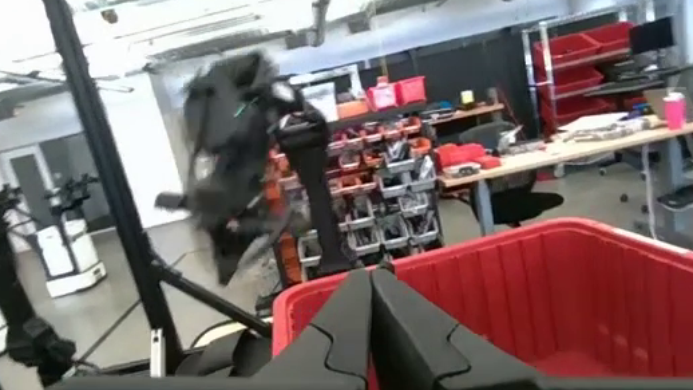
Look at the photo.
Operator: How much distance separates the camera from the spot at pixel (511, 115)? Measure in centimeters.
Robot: Depth: 474.5 centimeters.
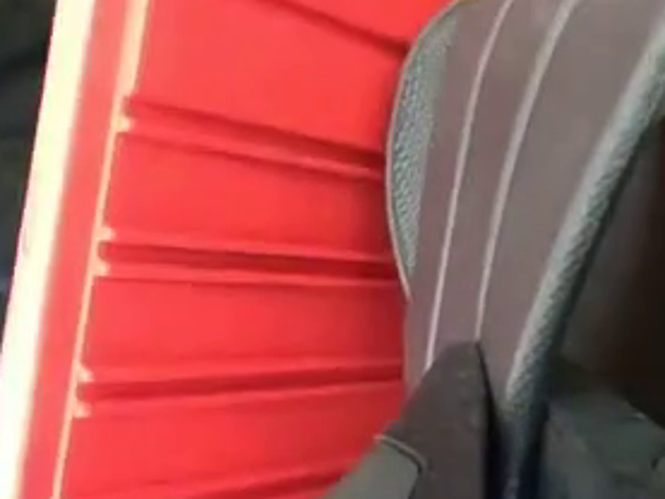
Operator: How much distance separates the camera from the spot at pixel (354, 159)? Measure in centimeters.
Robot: Depth: 22.2 centimeters.
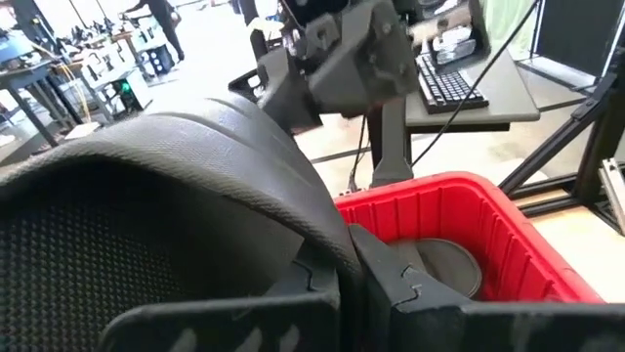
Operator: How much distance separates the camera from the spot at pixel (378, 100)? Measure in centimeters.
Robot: Depth: 22.3 centimeters.
